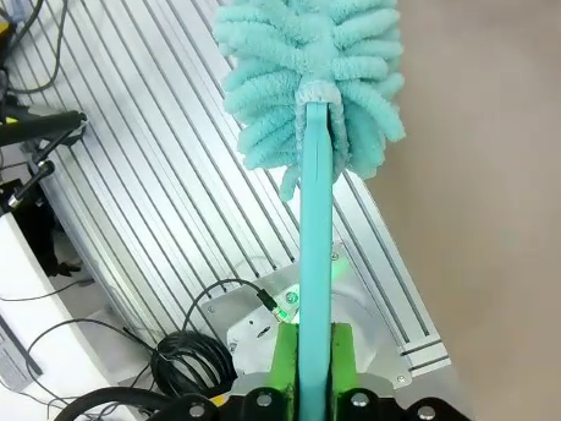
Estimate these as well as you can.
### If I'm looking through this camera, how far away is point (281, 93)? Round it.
The camera is 13 cm from point (281, 93).

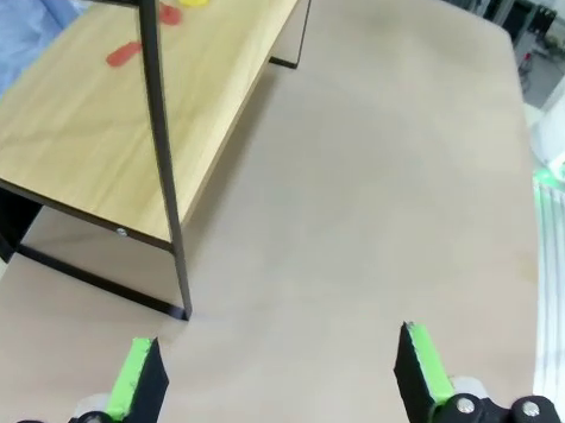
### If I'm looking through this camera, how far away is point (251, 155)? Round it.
The camera is 51 cm from point (251, 155).

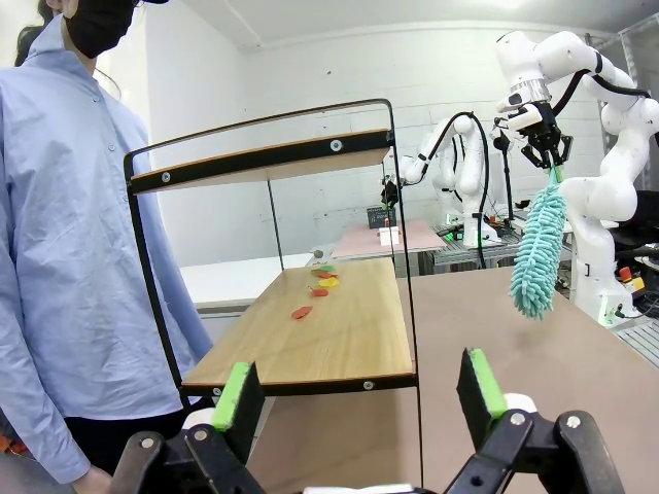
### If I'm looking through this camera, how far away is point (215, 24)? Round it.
The camera is 264 cm from point (215, 24).

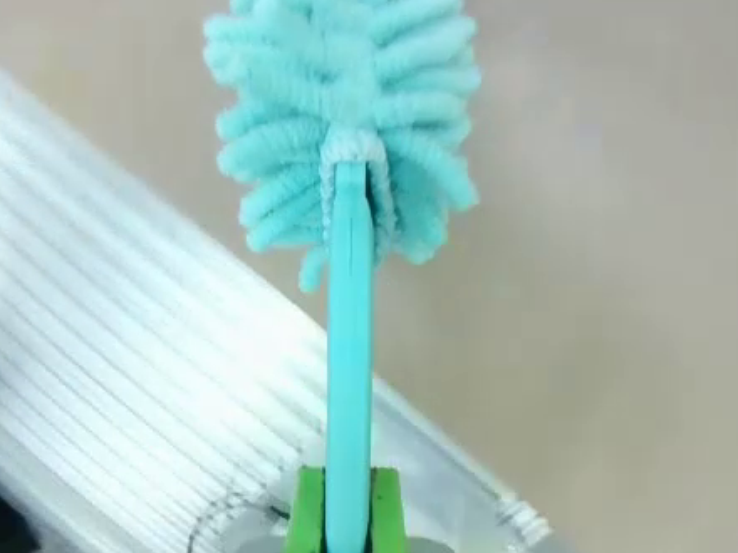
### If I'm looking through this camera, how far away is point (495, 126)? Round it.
The camera is 32 cm from point (495, 126).

